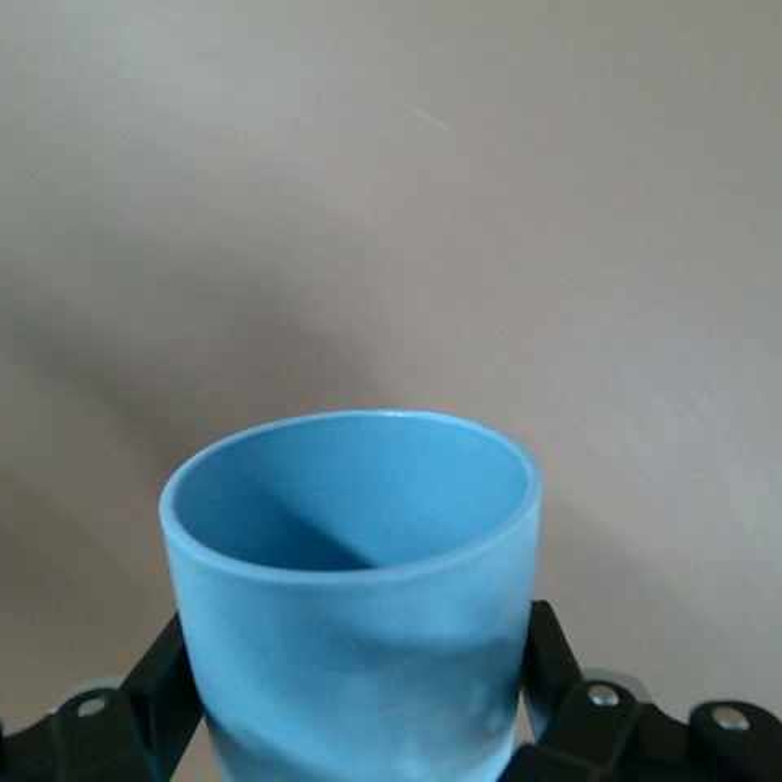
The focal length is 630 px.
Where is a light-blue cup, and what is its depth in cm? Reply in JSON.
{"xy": [351, 549], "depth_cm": 16.6}
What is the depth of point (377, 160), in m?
0.27
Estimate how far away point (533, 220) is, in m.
0.27
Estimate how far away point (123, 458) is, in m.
0.30
